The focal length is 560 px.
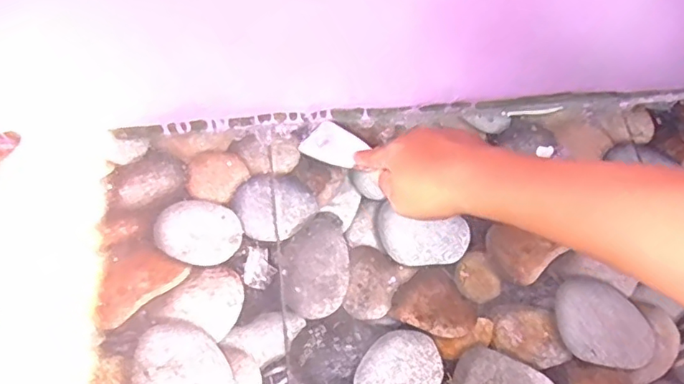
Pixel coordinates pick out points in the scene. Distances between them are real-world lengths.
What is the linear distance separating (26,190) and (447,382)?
0.463 metres

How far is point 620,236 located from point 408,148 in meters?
0.179

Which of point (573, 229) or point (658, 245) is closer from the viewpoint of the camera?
point (658, 245)

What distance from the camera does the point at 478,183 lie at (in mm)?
387

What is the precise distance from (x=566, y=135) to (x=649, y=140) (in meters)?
0.093

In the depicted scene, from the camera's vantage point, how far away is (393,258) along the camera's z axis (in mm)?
554

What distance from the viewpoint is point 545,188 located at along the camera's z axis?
352 mm

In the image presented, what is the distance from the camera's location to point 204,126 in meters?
0.605

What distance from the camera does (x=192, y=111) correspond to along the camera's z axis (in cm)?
59.9

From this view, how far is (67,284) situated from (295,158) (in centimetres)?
25.4

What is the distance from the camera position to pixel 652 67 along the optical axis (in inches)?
24.30

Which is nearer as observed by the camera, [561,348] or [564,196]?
[564,196]

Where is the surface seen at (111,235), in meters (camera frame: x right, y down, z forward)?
(-0.230, 0.043, 0.555)

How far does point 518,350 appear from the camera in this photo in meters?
0.521

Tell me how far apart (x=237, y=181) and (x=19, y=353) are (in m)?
0.254

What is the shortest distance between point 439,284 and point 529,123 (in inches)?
8.46

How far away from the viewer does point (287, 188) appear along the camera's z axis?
1.906 feet

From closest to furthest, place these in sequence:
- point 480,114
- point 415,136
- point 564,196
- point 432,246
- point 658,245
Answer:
point 658,245
point 564,196
point 415,136
point 432,246
point 480,114

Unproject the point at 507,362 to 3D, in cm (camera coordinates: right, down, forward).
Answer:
(15.4, 15.9, 51.6)

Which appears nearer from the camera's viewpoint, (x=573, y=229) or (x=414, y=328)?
(x=573, y=229)

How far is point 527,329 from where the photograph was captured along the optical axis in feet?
1.734

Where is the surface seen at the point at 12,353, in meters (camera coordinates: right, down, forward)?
(-0.297, 0.146, 0.502)

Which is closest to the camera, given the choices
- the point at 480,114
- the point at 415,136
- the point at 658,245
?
the point at 658,245
